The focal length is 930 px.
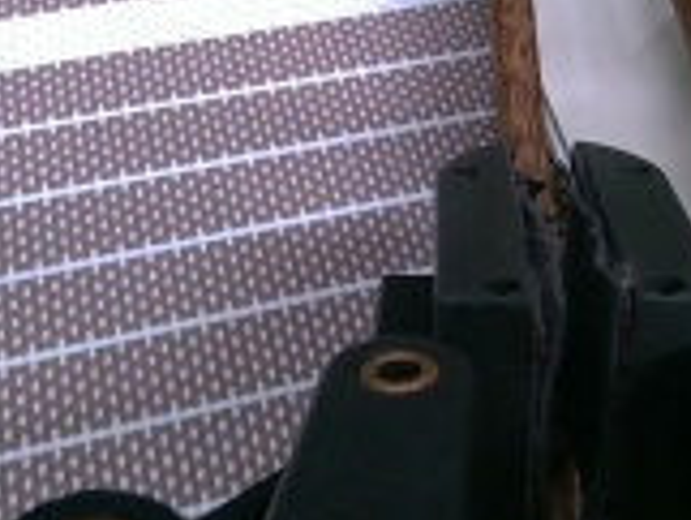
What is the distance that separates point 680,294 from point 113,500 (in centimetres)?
4.6

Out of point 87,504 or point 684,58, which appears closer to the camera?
point 87,504

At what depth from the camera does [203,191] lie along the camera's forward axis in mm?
143

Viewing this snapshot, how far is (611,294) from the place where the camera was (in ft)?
0.257

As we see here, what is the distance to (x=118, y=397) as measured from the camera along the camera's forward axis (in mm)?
128

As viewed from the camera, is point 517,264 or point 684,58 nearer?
point 517,264

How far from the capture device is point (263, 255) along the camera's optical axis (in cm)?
13.8

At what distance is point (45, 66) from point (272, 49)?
36mm

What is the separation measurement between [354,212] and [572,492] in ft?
0.207

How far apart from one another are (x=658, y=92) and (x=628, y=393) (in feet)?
0.291

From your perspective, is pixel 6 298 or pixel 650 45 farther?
pixel 650 45

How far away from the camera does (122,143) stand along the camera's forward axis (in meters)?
0.147

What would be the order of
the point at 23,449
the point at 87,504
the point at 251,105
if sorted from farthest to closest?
the point at 251,105, the point at 23,449, the point at 87,504

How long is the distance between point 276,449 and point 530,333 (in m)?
0.057

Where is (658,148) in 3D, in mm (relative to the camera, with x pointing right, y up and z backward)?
(51, 18, -146)

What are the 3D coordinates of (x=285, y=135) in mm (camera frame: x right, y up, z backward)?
(-9, 20, -148)

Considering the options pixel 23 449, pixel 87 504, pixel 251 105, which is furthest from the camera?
pixel 251 105

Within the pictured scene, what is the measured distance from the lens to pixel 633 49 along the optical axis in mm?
155

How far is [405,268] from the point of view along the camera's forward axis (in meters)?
0.137

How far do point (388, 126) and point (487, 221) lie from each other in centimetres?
6.1

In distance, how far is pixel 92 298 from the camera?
135mm

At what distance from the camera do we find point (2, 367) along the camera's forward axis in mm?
131

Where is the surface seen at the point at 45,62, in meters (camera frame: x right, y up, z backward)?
(-0.048, 0.032, -0.154)
